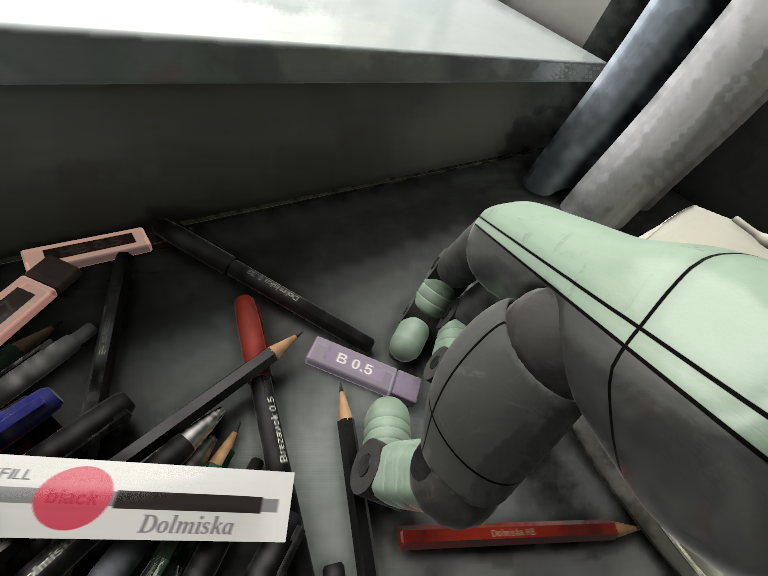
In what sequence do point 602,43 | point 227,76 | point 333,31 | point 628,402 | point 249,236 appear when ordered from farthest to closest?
point 602,43 → point 249,236 → point 333,31 → point 227,76 → point 628,402

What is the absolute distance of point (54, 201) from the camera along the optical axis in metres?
0.173

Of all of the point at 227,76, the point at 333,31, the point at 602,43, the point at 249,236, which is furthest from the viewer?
the point at 602,43

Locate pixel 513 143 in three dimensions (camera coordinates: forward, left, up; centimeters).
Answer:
(41.3, -14.4, 16.1)

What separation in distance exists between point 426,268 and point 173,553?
7.84 inches

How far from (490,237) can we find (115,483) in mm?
144

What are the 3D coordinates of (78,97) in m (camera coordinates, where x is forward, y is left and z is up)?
(0.151, 0.124, 0.077)

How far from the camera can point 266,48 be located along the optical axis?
0.493 feet

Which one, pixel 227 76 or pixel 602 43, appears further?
pixel 602 43

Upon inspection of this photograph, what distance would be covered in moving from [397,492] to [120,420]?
0.341 ft

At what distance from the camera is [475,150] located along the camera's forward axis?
37.4cm

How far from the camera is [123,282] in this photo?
18.2 centimetres

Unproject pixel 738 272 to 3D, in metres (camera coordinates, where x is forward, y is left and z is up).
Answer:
(0.061, -0.058, 0.003)

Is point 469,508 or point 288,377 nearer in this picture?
point 469,508

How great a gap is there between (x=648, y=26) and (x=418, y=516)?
366 millimetres

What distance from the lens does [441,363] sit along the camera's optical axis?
0.106 m

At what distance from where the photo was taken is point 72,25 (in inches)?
4.47

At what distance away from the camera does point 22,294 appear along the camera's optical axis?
161 millimetres

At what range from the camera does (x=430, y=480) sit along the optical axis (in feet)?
0.353

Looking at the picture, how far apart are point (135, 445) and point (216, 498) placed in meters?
0.038

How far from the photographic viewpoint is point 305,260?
234 mm

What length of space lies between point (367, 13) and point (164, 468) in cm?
24.8

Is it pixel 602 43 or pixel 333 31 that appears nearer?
pixel 333 31
